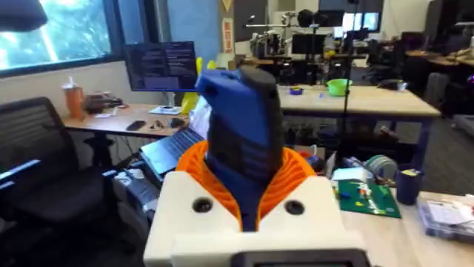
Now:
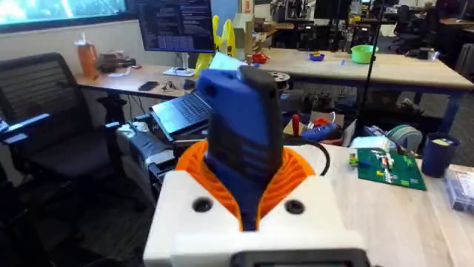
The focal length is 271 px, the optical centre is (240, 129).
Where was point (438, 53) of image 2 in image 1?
[406, 84]
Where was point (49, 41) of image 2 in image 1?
[37, 86]
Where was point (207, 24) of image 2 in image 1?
[191, 65]
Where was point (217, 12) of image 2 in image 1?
[200, 53]
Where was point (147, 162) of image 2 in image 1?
[145, 209]
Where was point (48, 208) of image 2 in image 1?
[29, 256]
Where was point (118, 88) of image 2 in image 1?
[105, 129]
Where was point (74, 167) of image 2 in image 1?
[60, 212]
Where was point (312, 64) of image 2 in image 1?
[293, 98]
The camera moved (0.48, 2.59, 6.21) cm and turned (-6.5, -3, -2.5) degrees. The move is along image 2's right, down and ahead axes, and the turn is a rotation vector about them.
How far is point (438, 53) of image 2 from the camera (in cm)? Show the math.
Same point in image 1: (406, 84)
Lens distortion: small
Without the rotation = (406, 84) rotated by (6.5, 3, 2.5) degrees = (433, 58)
Shift in x = 433 - 438 = -5 px, too small to triangulate
Depth by eye: about 241.9 cm
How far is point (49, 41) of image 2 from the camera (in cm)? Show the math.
Same point in image 1: (37, 86)
Lens distortion: small
Without the rotation = (37, 86) rotated by (6.5, 3, 2.5) degrees = (56, 47)
Shift in x = 56 - 49 = 7 px, too small to triangulate
Depth by eye: about 197.2 cm
